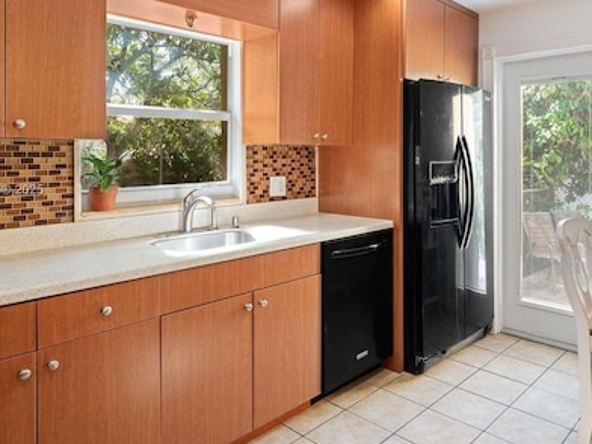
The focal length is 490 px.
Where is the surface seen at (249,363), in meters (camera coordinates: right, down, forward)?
(-0.19, 0.60, 2.17)

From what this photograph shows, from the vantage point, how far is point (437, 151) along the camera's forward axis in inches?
111

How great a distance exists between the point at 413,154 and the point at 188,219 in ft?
4.21

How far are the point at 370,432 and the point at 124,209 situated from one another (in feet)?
5.22

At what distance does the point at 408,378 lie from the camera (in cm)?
284

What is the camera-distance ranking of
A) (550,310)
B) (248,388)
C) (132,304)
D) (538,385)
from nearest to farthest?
(132,304), (248,388), (538,385), (550,310)

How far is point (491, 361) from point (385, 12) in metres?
2.24

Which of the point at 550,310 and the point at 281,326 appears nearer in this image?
the point at 281,326

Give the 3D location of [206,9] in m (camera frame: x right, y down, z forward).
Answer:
(-0.41, -0.99, 2.25)

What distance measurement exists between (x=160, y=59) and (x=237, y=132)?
1.88 ft

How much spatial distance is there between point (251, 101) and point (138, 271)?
138cm

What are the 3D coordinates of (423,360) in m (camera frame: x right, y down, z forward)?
(0.75, 0.81, 2.86)

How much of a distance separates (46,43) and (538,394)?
111 inches

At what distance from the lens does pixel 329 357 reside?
2549 mm

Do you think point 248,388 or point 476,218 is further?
point 476,218

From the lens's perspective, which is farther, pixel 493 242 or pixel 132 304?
pixel 493 242

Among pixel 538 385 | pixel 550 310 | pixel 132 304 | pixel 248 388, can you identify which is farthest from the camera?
pixel 550 310

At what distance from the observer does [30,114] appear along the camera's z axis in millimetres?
1818

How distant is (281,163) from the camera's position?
10.1ft

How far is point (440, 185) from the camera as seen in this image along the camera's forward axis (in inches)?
113

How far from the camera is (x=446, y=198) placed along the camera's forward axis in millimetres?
2909

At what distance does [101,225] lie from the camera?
2307 mm

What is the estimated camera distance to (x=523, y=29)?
3.09 meters
